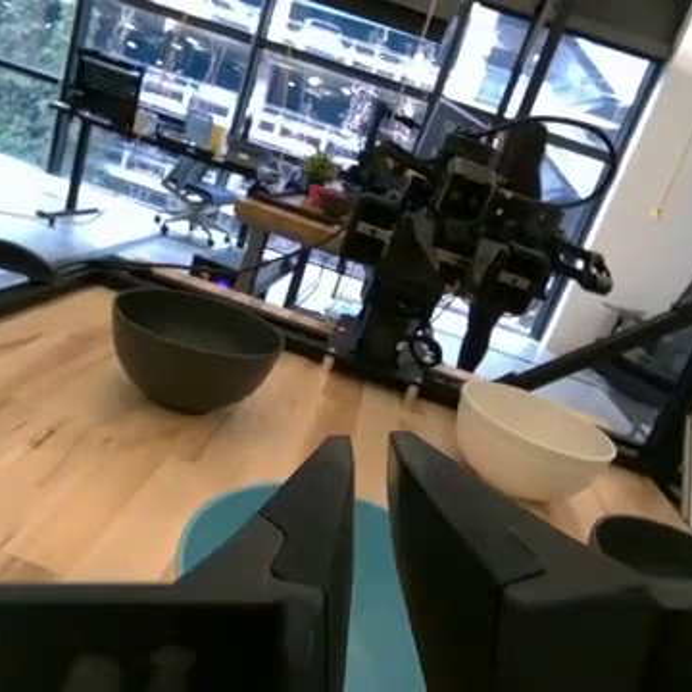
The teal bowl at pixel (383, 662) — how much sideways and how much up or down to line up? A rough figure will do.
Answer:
Relative to where the gripper currently aims, the teal bowl at pixel (383, 662) lies 3 cm right and 20 cm down.
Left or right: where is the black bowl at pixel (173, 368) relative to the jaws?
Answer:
With the gripper as reference, the black bowl at pixel (173, 368) sits to the left.
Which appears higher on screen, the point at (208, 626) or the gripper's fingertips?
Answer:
The gripper's fingertips are higher in the image.
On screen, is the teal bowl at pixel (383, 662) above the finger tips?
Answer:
No.
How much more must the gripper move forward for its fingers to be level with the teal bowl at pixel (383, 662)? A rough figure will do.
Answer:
The fingertips would draw even with the teal bowl at pixel (383, 662) after a forward move of 15 cm.
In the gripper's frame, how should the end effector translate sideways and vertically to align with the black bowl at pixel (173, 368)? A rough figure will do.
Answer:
In the end effector's frame, pointing the fingers straight at the black bowl at pixel (173, 368) calls for a shift of 12 cm left and 12 cm down.
